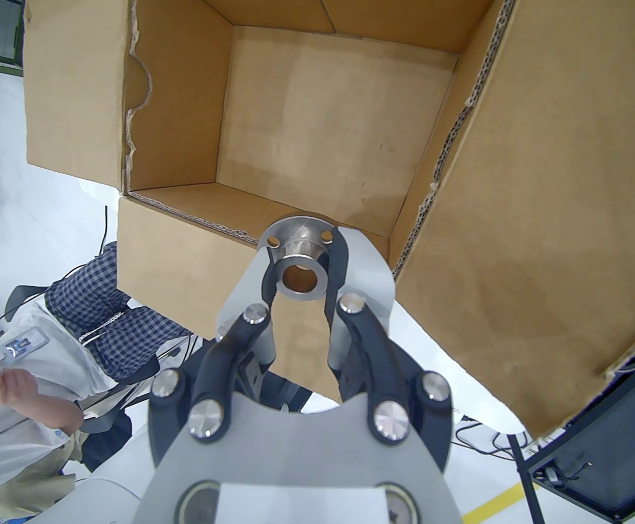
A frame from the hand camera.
[request] How far from point (66, 144) is point (384, 237)? Use mm. Tell me briefly.
[reply] ~385 mm
[request] Please identify which of point (384, 237) and point (79, 221) is nearest the camera. Tell me briefly.
[reply] Closer: point (384, 237)
[request] Is it point (358, 410) or point (145, 434) that's closer to the camera? Tell me briefly.
[reply] Should be point (358, 410).
[request] Find out if point (171, 149) is farther than 200 mm from the camera
Write 1 for yes and 0 for no.
[reply] 1
[request] Find which of point (66, 144) and point (50, 270) lies farther from the camera. Answer in a sentence.
[reply] My answer is point (50, 270).
